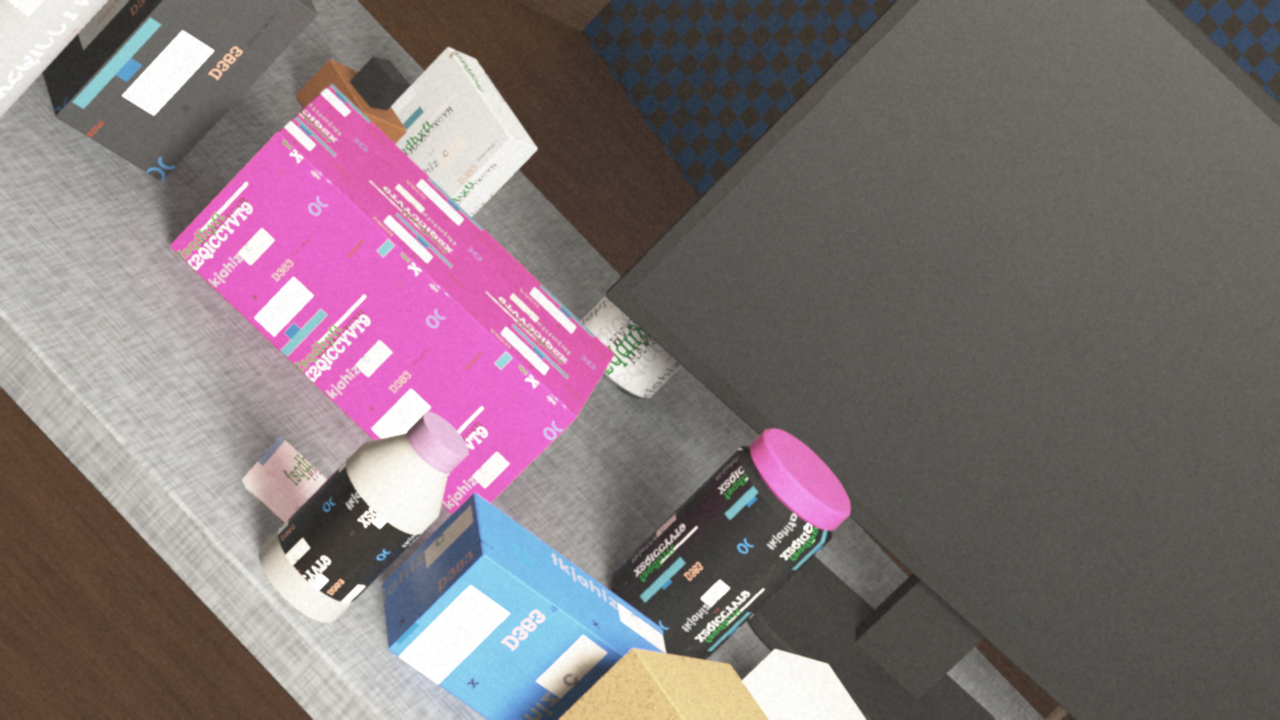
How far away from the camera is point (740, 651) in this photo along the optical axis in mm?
2639

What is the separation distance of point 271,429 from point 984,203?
20.17 inches

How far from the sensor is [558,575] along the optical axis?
2.30 meters

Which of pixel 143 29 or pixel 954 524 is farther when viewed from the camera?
pixel 954 524

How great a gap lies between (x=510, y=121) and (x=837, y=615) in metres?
0.37

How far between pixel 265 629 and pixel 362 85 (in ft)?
2.06

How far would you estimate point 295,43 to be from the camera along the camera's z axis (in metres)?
2.86

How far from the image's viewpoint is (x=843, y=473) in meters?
2.72

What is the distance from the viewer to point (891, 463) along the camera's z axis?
271.5 centimetres

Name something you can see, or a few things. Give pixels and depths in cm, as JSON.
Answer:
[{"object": "box", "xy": [461, 130], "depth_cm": 279.0}]

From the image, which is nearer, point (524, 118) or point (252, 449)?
point (252, 449)

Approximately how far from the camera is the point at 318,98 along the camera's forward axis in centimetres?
250.9

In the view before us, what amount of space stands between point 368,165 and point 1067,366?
0.47 meters

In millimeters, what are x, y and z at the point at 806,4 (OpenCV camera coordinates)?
(234, -499, 6257)

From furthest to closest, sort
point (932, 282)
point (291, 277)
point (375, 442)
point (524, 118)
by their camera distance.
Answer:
1. point (524, 118)
2. point (932, 282)
3. point (291, 277)
4. point (375, 442)

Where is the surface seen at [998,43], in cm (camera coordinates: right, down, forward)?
(21.1, -18.6, 262.2)

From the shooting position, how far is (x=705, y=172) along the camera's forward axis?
247.82 inches

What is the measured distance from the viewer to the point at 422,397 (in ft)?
8.03
